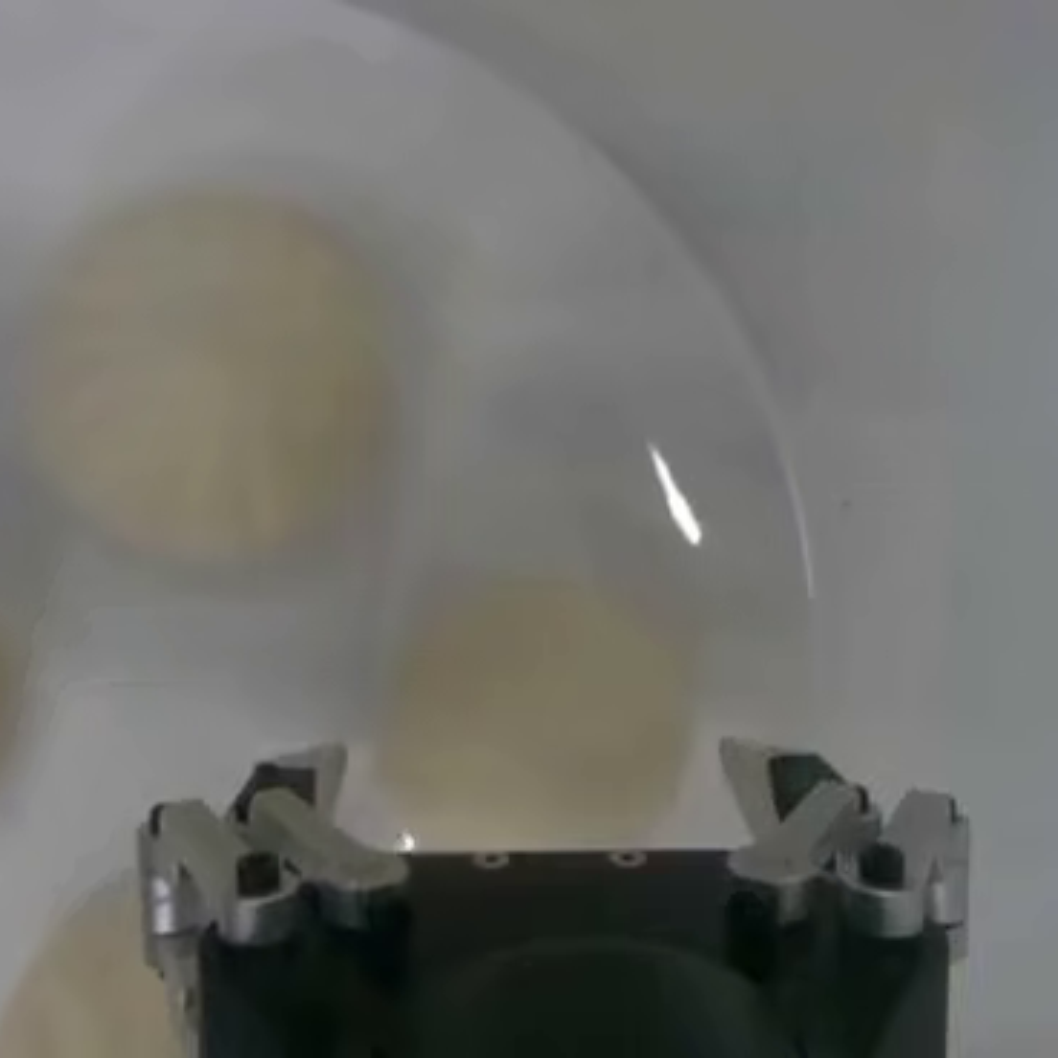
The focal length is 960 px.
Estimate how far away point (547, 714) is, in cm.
24.6
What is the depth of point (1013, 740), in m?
0.285
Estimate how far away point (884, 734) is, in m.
0.270
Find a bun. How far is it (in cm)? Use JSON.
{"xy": [539, 700], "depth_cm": 24.6}
